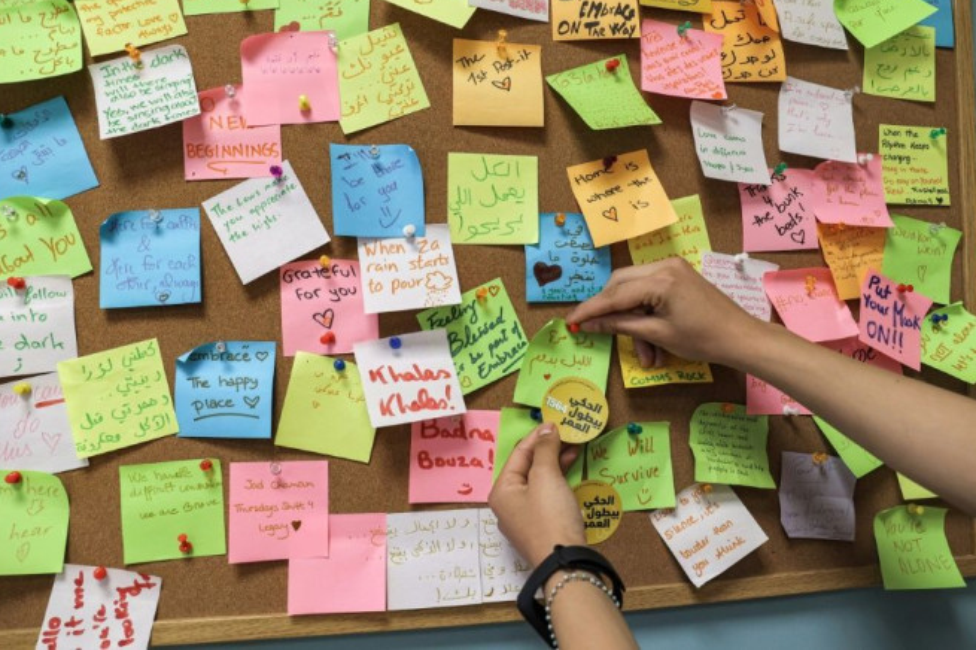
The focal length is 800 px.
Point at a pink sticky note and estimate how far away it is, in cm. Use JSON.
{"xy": [343, 568], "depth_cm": 59.9}
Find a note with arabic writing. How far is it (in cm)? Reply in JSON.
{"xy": [116, 398], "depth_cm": 57.8}
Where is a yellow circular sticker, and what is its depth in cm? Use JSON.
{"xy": [575, 409], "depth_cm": 62.7}
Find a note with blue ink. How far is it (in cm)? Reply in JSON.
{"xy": [151, 258], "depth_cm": 58.1}
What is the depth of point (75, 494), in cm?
57.5
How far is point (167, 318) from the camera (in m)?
0.59
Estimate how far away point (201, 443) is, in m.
0.59
